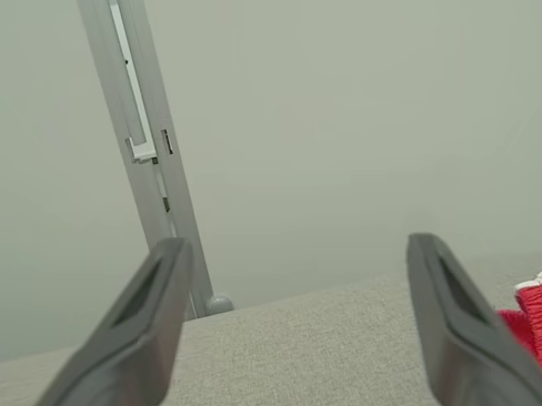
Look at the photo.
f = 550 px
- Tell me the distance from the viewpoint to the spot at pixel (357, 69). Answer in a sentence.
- Looking through the camera, the spot at pixel (357, 69) is about 750 millimetres away.
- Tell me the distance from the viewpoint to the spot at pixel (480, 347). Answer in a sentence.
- Looking through the camera, the spot at pixel (480, 347) is about 78 millimetres away.
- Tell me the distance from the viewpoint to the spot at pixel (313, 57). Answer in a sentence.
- Looking through the camera, the spot at pixel (313, 57) is about 740 millimetres away.
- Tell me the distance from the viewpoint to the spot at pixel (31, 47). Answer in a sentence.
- Looking through the camera, the spot at pixel (31, 47) is about 691 millimetres away.
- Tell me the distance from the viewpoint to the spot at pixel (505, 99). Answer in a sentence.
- Looking through the camera, the spot at pixel (505, 99) is about 784 millimetres away.
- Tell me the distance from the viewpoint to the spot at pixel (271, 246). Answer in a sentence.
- Looking through the camera, the spot at pixel (271, 246) is about 815 millimetres away.
